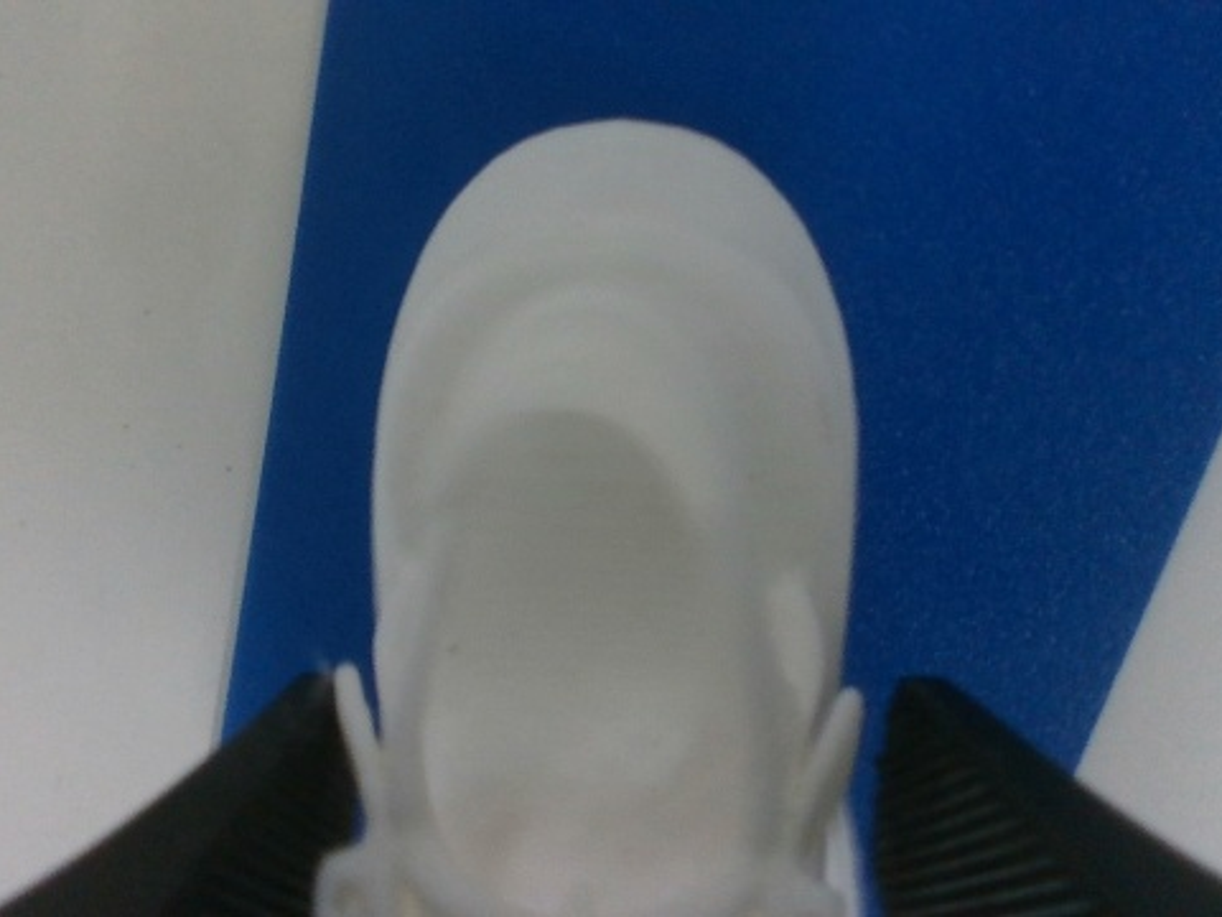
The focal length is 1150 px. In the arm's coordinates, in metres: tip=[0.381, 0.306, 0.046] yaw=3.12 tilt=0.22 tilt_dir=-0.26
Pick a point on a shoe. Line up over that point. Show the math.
Shoe: pixel (609, 510)
Going straight down, the gripper lands at: (639, 672)
Gap right in the image ≈ -0.005 m
Gap up in the image ≈ 0.019 m
Image right, in the arm's axes = (cos(yaw), sin(yaw)) = (cos(3.12), sin(3.12)) = (-1.000, 0.022)
Image up, in the arm's axes = (-sin(yaw), cos(yaw)) = (-0.022, -1.000)
Move = gap right × image right + gap up × image up = -0.005 × (-1.000, 0.022) + 0.019 × (-0.022, -1.000) = (0.005, -0.019) m
New position = tip + move = (0.381, 0.306) + (0.005, -0.019) = (0.386, 0.287) m
Distance to move = √(0.005² + (-0.019)²) = 0.01965 m
Lined up already (within 0.02 m)? 0.01965 < 0.02, so yes
